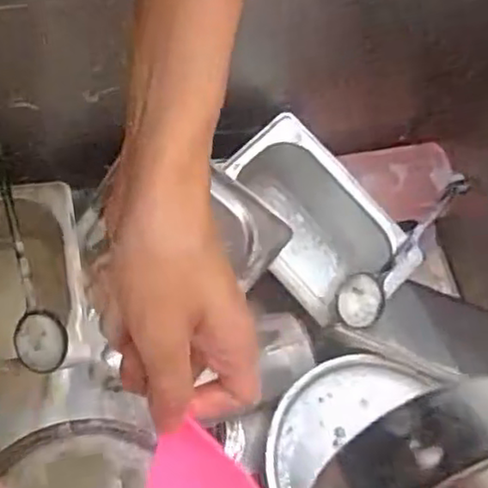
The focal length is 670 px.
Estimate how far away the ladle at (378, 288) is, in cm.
60.1
